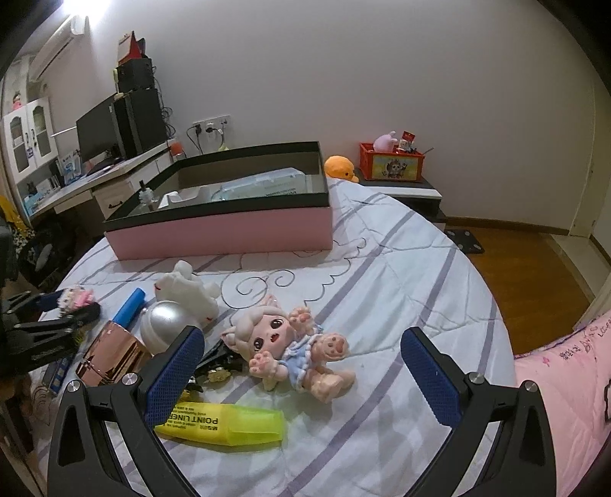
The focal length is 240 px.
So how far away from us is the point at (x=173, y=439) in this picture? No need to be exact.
10 cm
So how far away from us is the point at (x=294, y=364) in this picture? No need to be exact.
11 cm
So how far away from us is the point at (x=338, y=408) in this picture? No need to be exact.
11 cm
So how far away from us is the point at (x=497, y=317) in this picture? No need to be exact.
14 cm
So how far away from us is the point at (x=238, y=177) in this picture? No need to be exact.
39 cm
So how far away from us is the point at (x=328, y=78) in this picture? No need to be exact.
95 cm
